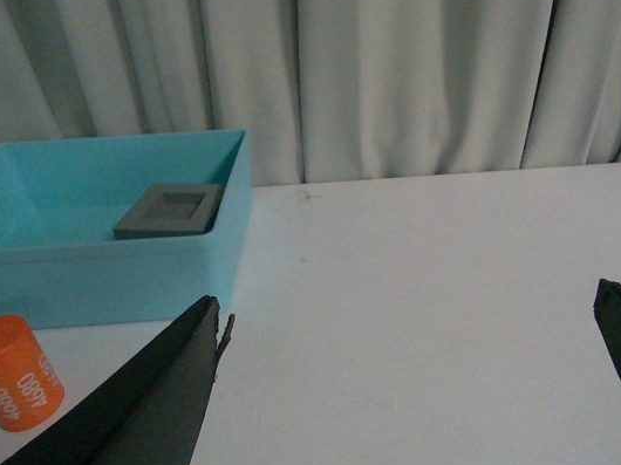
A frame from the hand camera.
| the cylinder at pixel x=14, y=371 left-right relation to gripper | left |
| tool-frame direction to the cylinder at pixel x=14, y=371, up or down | down |
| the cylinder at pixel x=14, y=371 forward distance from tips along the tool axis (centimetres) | 15.2 |
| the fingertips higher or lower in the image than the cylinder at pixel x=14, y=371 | higher |
